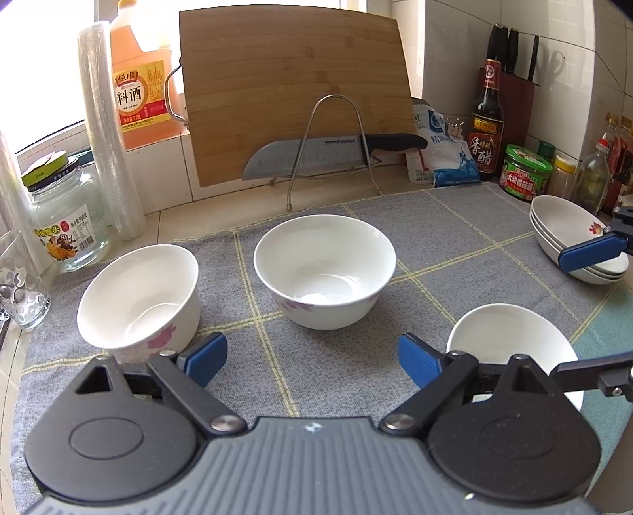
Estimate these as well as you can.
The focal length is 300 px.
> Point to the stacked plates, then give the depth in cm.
(559, 222), 34.8 centimeters
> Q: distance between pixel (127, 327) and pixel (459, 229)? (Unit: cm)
39.8
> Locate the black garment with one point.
not in the image
